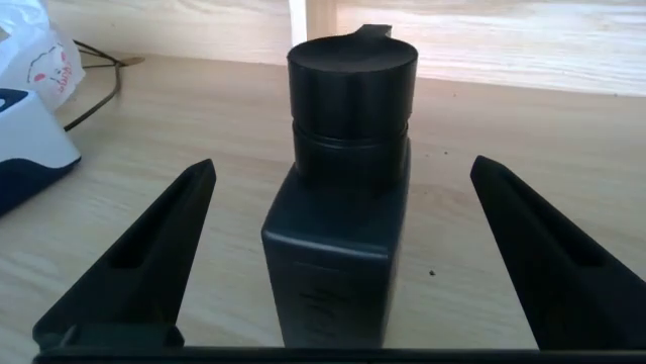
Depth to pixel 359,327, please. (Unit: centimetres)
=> 9.3
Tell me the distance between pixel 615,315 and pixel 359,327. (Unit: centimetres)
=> 5.7
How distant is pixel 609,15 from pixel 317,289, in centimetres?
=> 38.5
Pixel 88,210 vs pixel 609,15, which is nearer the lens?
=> pixel 88,210
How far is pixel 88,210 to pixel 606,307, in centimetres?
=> 29.4
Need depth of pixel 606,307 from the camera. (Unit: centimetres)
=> 6.5
